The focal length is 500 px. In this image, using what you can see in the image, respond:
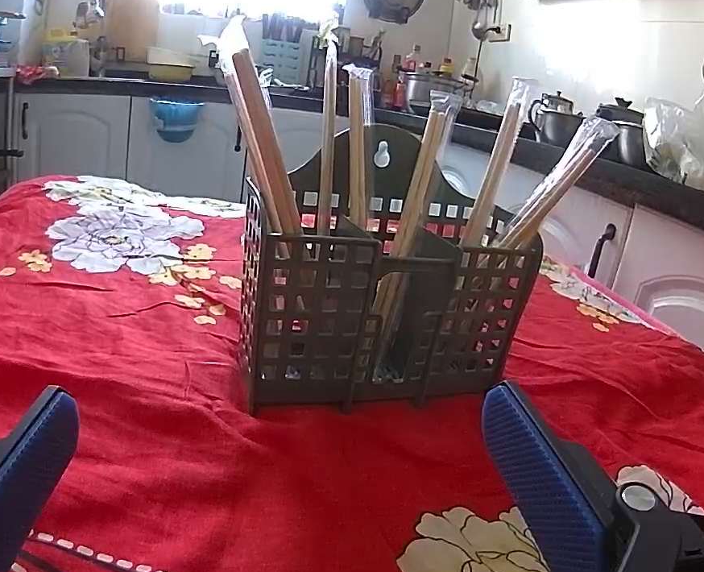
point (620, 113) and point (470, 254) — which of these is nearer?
point (470, 254)

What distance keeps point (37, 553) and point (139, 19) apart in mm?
2190

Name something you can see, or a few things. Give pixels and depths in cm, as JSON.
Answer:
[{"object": "holder", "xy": [386, 310], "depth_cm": 28.1}]

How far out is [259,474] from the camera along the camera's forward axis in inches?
8.70

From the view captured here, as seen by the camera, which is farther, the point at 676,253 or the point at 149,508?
the point at 676,253

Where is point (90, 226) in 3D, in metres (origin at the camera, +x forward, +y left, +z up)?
(0.464, 0.270, 0.060)

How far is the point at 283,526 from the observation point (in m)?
0.196

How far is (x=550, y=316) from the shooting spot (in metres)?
0.473

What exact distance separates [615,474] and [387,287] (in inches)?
7.39

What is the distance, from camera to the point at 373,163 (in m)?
0.313

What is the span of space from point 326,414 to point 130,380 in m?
0.113

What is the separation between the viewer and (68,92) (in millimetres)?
1358

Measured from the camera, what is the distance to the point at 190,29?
1896mm

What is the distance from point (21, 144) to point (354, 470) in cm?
167.7

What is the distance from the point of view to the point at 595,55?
52.38 inches

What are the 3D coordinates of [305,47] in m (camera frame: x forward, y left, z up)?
(2.035, 0.181, 1.060)

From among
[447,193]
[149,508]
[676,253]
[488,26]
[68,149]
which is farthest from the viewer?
[488,26]

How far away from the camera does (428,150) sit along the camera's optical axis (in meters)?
0.320
